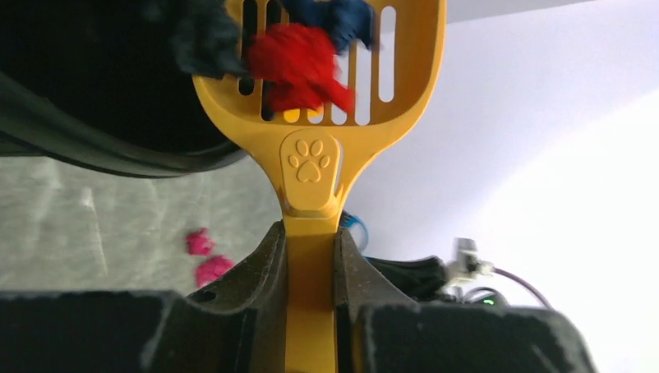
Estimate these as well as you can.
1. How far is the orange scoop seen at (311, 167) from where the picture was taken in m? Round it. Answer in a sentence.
The distance between the lens and the orange scoop seen at (311, 167) is 0.12 m.
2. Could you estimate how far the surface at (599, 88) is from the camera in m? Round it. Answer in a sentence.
The distance from the camera to the surface at (599, 88) comes out to 0.78 m.
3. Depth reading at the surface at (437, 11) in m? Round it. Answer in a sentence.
From the look of it, the surface at (437, 11) is 0.14 m from the camera.
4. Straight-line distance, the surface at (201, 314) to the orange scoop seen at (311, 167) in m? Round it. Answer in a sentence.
The orange scoop seen at (311, 167) lies at a distance from the surface at (201, 314) of about 0.09 m.
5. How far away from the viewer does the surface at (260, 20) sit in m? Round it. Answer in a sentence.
The camera sees the surface at (260, 20) at a depth of 0.15 m.
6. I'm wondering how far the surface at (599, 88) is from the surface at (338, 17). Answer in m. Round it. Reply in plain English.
Straight-line distance, the surface at (338, 17) to the surface at (599, 88): 0.88 m.
